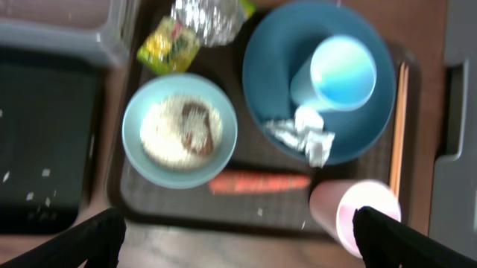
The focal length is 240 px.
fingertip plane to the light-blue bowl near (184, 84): 0.203 m
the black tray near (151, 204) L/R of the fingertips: left
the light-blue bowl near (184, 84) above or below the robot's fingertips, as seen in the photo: above
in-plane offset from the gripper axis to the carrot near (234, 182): 0.006 m left and 0.103 m down
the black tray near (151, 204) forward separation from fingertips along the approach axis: 0.154 m
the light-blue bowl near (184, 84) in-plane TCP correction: 0.064 m left and 0.002 m up
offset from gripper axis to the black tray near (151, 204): 0.107 m left and 0.133 m down
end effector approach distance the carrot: 0.159 m
